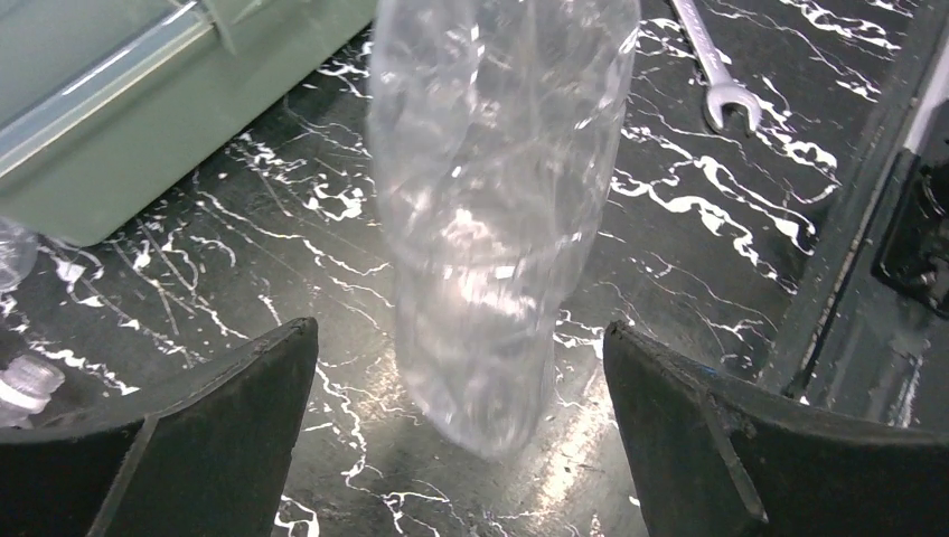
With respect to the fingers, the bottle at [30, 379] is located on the left.
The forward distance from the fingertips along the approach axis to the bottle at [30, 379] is 49 millimetres.
